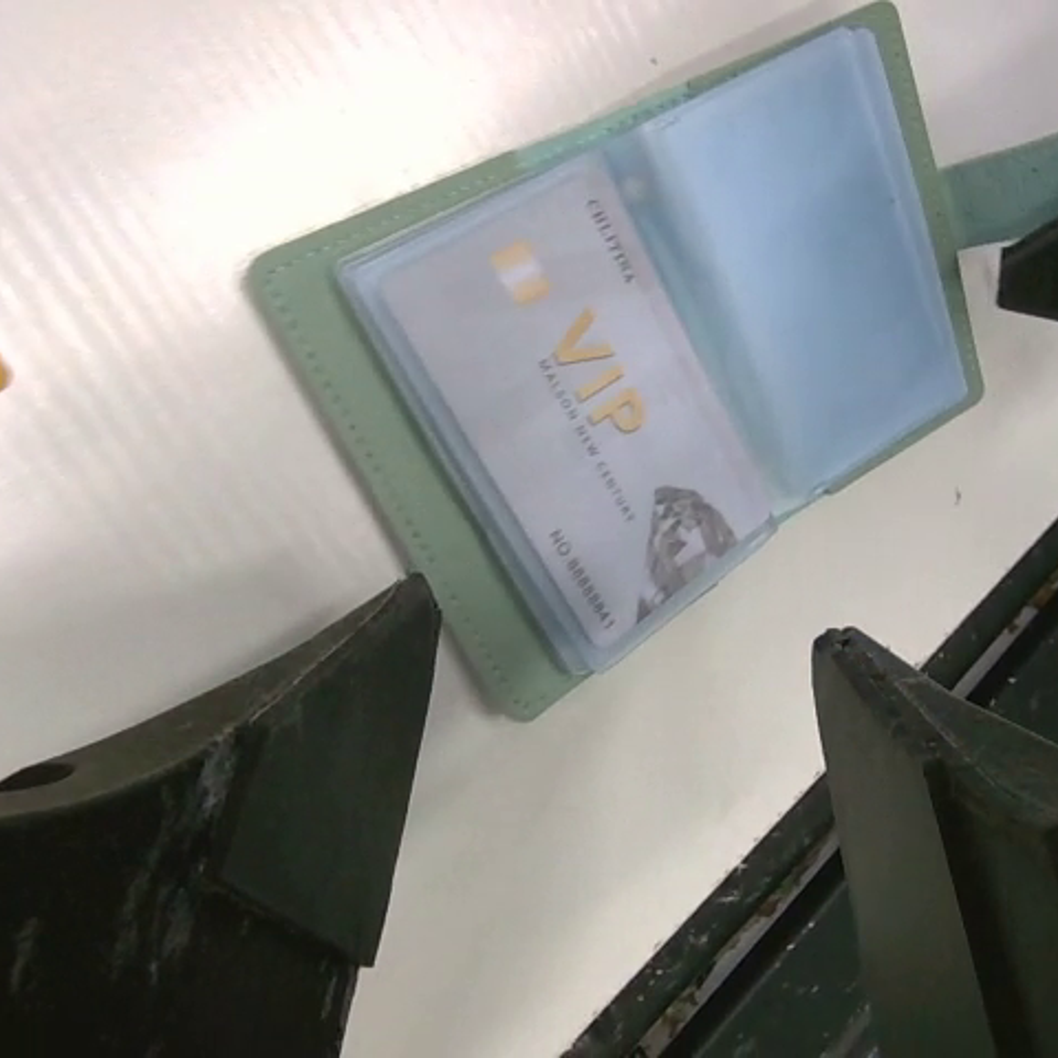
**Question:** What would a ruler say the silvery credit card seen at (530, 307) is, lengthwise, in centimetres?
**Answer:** 9.3 centimetres.

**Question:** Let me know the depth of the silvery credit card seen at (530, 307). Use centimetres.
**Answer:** 17.2 centimetres.

